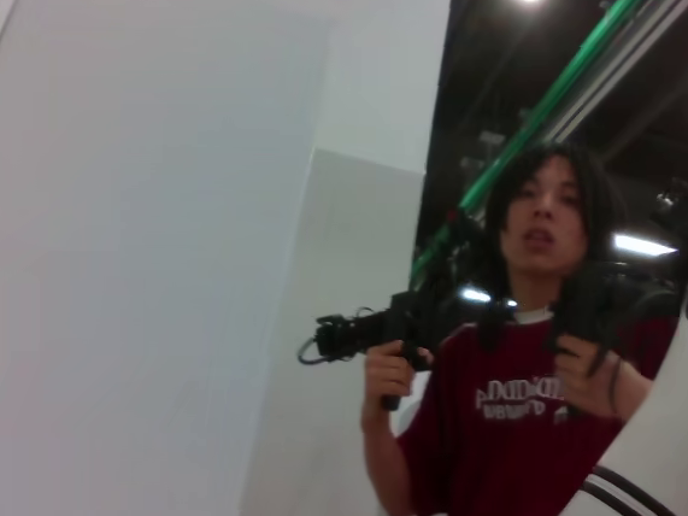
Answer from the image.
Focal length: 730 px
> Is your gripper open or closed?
Can't tell; its jaws aren't clearly visible
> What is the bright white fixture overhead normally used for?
Lighting the room
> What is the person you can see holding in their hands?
Black handheld devices with cables
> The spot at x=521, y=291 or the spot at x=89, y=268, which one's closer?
The spot at x=89, y=268 is in front.
